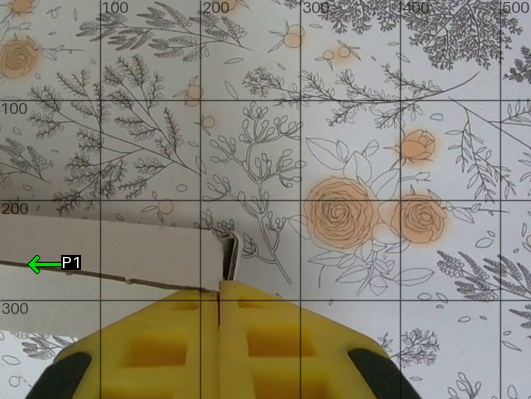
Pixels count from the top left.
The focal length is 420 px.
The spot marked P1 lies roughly 0.05m from the fingertips.
